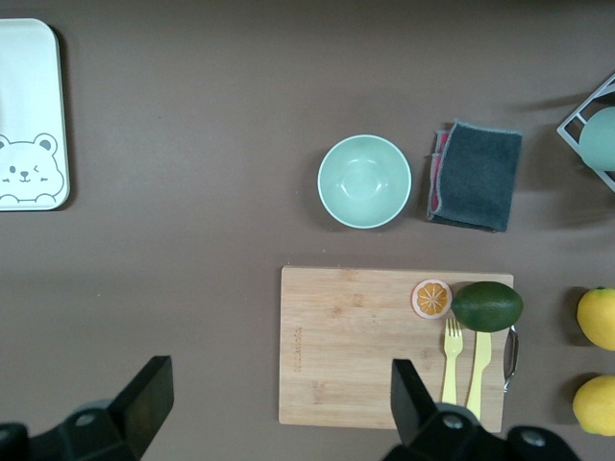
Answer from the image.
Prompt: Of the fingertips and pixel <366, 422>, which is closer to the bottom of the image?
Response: pixel <366, 422>

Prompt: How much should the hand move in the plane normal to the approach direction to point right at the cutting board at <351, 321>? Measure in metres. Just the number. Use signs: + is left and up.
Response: -0.074, -0.111

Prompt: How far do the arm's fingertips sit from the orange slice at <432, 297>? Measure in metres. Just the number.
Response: 0.405

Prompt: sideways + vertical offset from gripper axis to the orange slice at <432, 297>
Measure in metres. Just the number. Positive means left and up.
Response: -0.187, -0.073

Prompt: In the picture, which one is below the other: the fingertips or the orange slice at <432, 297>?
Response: the fingertips

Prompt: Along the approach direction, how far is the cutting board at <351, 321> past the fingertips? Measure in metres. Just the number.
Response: 0.360

